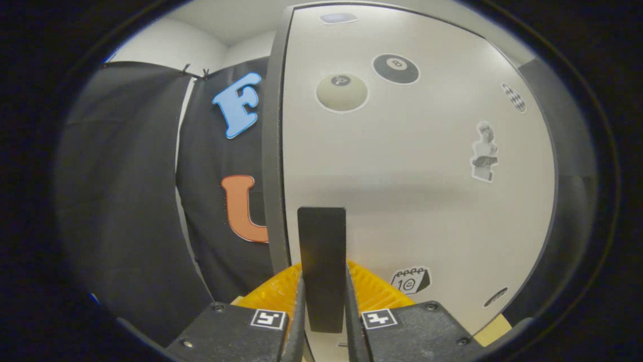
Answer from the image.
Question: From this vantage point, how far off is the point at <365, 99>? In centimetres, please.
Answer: 14.4 centimeters

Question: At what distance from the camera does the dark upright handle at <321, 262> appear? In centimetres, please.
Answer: 11.1 centimeters

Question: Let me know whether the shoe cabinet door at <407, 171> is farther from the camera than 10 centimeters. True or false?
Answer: True

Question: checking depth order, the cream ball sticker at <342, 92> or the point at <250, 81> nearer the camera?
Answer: The cream ball sticker at <342, 92>

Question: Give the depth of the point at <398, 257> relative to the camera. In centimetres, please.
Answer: 13.2 centimeters

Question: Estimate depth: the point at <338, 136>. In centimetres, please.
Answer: 14.7 centimeters

